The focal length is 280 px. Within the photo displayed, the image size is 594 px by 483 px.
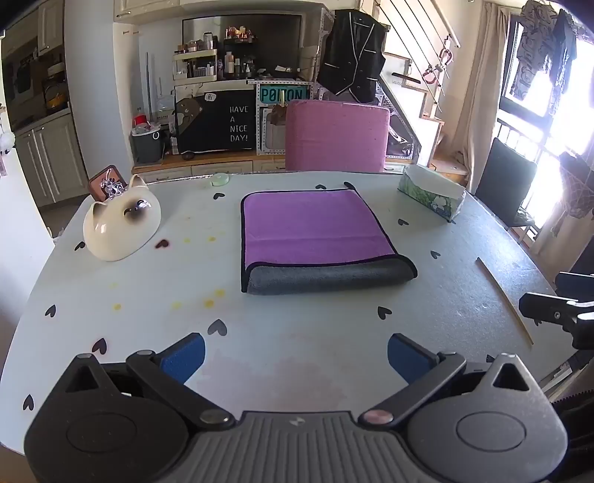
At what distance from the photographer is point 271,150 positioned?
6.440ft

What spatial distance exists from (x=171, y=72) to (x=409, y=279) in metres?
2.449

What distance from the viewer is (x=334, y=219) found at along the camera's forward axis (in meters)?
0.576

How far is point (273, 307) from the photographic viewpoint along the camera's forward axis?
411mm

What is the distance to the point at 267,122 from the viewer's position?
5.864 feet

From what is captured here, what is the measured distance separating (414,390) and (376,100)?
7.228ft

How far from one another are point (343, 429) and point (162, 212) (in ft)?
2.036

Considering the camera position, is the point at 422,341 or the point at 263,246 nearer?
the point at 422,341

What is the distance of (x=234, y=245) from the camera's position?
19.76 inches

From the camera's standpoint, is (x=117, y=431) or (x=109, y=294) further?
(x=109, y=294)

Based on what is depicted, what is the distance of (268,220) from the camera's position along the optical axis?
0.557 metres

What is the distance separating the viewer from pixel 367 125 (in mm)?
1717

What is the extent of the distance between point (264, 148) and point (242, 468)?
2145 millimetres

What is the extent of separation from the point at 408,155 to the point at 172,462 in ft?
8.544

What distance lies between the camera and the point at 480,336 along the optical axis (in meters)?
0.387

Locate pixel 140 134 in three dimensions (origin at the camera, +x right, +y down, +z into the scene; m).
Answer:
(-1.179, -1.027, 1.668)

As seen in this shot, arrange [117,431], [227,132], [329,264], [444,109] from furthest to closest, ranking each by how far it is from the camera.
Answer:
[444,109], [227,132], [329,264], [117,431]

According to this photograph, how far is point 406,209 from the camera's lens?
0.641 metres

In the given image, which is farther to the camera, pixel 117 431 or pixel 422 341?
pixel 422 341

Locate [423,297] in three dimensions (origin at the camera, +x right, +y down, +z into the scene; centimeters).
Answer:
(21.9, 4.6, 44.3)

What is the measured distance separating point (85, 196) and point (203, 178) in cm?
205.0

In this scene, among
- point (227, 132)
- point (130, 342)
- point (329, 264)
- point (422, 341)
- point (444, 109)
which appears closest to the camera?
point (130, 342)

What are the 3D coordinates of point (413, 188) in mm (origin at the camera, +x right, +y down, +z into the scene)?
(304, -214, 653)
